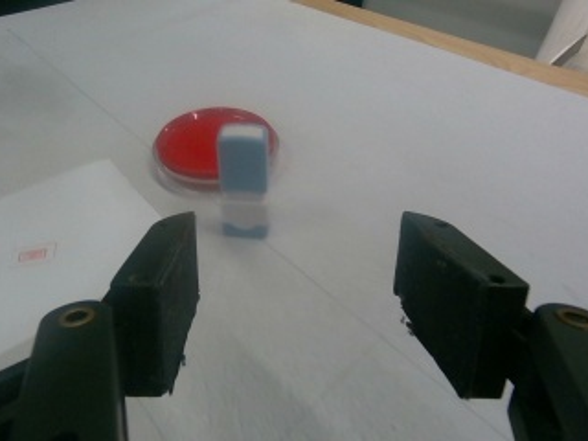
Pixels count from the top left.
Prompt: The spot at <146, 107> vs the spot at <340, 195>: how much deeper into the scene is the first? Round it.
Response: 7 cm

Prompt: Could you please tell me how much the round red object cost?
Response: Sorry, the photo can't show that.

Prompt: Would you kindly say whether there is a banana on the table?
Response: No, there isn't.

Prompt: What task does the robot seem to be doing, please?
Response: Possibly reaching to pick something up.

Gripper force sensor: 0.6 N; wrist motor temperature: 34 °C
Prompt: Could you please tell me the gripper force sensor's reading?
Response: It reads 0.6 N.

